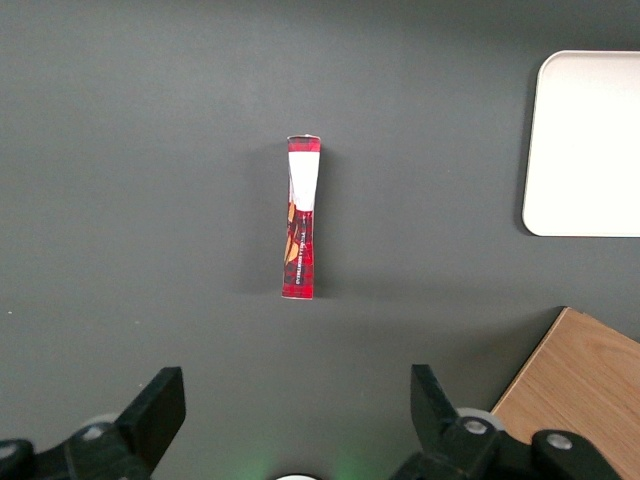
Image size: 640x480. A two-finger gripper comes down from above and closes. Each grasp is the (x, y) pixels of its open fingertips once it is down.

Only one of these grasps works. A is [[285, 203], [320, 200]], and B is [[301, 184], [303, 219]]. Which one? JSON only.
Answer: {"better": "A", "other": "too_narrow"}

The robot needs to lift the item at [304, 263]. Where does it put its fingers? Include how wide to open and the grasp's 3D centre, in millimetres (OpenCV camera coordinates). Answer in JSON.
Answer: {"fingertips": [[282, 217], [321, 219]], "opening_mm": 52, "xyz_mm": [-28, -35, 519]}

